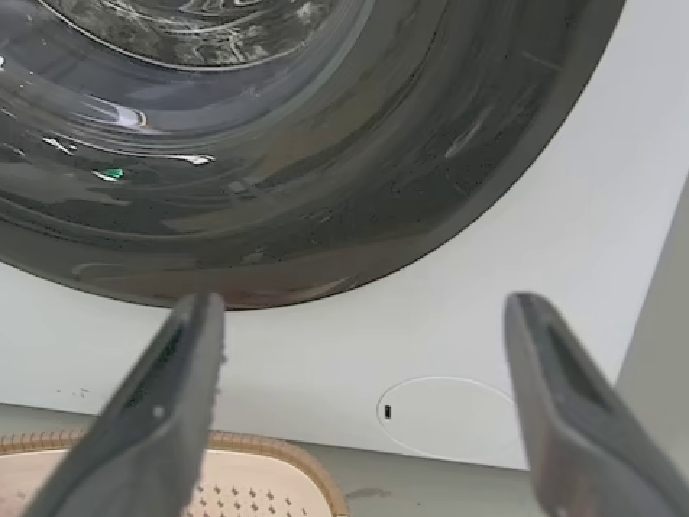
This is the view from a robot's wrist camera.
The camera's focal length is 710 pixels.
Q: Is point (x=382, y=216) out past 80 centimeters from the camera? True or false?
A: False.
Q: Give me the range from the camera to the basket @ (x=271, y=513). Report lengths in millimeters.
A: 510 millimeters.
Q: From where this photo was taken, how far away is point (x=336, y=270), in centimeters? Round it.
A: 42 centimeters.
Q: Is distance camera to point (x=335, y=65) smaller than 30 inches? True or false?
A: True.
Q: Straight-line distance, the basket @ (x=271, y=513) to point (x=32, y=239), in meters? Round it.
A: 0.25 meters.
